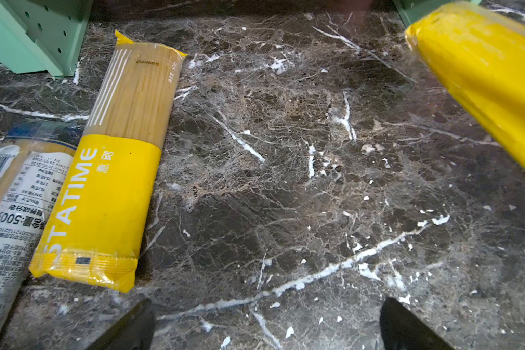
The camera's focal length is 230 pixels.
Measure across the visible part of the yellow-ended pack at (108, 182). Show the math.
Actual size ≈ 25.5 cm
Endpoints: (79, 281), (150, 43)
Size in the image = √((150 − 79)² + (281 − 43)²) = 248 px
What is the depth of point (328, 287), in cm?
21.5
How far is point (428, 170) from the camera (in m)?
0.266
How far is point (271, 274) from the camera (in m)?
0.217
